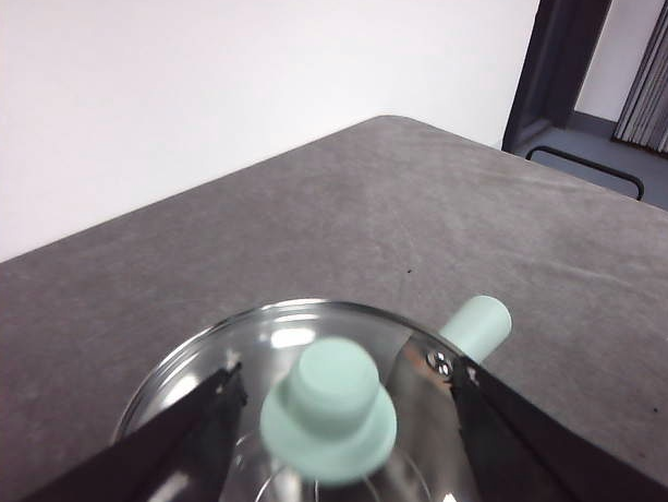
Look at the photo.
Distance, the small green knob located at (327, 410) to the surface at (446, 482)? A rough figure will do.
I get 98 millimetres.
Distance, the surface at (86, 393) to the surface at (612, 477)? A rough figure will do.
I get 384 millimetres.
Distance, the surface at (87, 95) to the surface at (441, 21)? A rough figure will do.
I get 667 millimetres.
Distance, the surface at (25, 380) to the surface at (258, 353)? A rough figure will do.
I get 241 millimetres.
